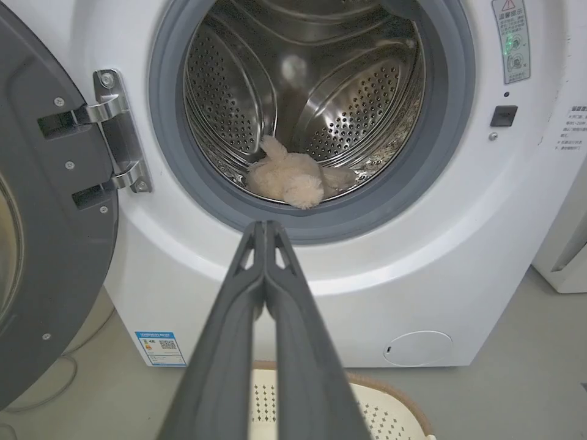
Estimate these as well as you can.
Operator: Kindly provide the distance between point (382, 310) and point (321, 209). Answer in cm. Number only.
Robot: 18.1
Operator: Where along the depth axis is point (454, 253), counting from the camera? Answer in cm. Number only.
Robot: 40.4
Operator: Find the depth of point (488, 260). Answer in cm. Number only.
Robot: 41.4
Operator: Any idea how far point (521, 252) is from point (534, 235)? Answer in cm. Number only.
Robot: 2.8
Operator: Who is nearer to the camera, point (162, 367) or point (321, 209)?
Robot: point (321, 209)
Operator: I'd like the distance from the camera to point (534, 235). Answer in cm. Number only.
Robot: 39.2
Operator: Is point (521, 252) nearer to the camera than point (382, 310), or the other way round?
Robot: point (521, 252)
